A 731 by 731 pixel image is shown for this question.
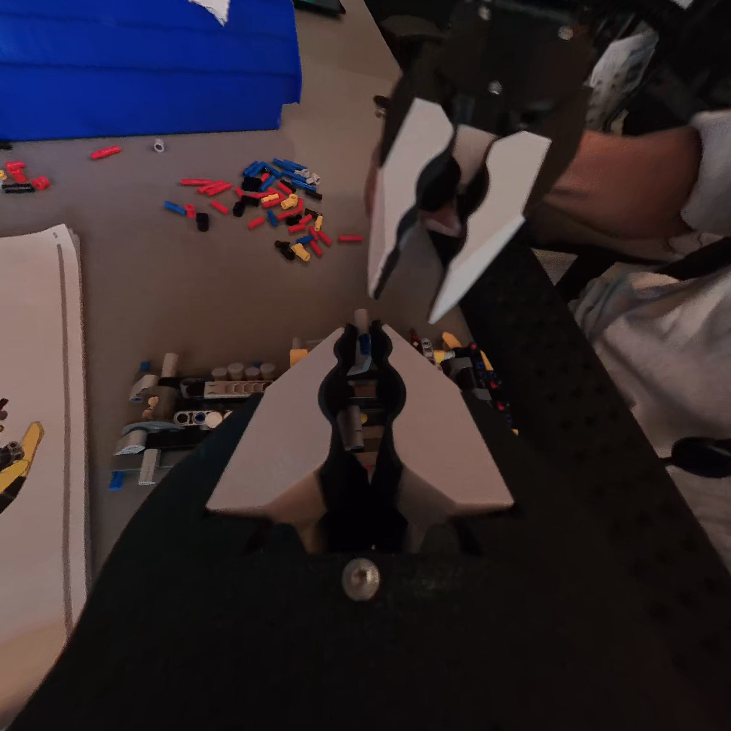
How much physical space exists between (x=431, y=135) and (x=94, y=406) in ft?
0.754

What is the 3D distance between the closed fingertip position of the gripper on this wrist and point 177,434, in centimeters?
10.7

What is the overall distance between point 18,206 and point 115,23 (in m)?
0.144

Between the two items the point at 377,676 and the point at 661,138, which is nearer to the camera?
the point at 377,676

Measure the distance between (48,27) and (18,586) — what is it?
1.081 feet

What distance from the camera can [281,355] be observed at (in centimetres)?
21.2

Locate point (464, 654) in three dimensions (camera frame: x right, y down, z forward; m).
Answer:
(0.014, 0.040, 0.042)

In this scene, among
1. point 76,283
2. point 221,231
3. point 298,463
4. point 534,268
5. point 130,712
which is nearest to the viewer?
point 130,712

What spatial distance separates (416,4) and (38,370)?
3.975 ft

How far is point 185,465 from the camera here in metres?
0.072

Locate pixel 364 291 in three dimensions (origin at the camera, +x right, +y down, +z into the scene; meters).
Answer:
(0.000, -0.062, 0.256)

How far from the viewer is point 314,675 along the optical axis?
0.132 feet

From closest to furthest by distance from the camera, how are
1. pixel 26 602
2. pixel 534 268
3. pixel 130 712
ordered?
pixel 130 712 < pixel 26 602 < pixel 534 268

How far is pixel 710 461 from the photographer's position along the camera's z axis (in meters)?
0.197

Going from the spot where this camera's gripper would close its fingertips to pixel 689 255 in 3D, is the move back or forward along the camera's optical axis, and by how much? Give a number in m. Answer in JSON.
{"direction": "forward", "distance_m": 0.155}

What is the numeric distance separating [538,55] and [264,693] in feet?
0.786

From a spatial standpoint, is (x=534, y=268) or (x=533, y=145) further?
(x=534, y=268)

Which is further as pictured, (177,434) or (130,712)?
(177,434)

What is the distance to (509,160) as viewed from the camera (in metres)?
0.147

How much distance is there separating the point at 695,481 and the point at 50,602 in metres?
0.376

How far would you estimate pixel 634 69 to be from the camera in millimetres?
1472

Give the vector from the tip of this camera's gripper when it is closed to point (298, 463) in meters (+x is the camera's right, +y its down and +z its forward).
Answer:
(-0.016, 0.038, -0.080)

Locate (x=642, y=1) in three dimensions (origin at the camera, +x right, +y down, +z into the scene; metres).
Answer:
(0.998, -1.310, 1.104)

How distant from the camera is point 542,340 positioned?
0.817 ft

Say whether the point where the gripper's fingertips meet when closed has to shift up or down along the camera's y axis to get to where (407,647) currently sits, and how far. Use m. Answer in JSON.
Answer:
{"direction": "down", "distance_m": 0.054}

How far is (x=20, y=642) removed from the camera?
12.3 centimetres

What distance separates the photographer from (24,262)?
0.644 feet
